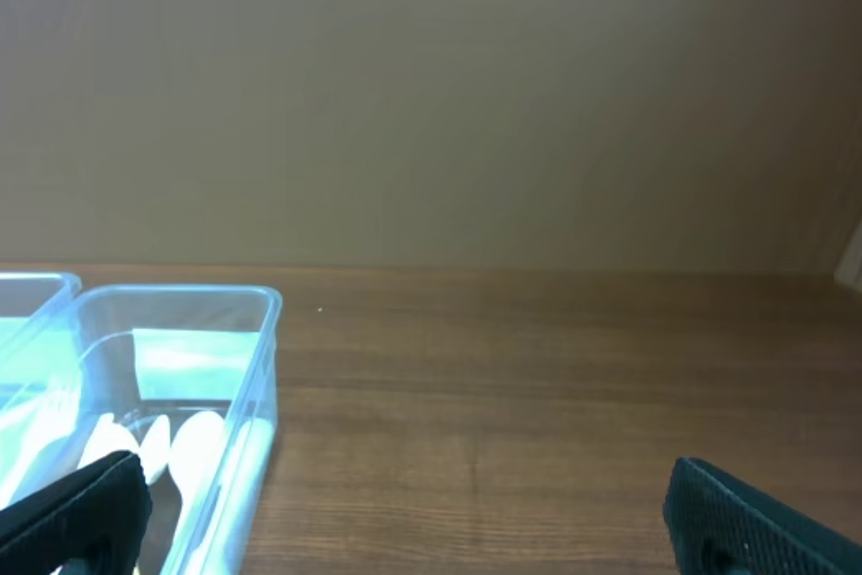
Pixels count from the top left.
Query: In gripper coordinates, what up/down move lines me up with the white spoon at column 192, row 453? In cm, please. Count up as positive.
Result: -16.6
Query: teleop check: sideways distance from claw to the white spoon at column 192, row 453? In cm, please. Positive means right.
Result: -13.6
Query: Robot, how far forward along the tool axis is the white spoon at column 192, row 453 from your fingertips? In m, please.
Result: 0.189
